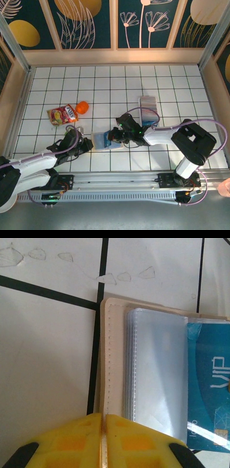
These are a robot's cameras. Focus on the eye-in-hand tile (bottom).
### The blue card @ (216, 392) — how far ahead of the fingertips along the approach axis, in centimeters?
About 3.0 cm

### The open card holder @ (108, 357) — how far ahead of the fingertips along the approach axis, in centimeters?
About 1.6 cm

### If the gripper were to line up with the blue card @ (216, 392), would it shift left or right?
Right

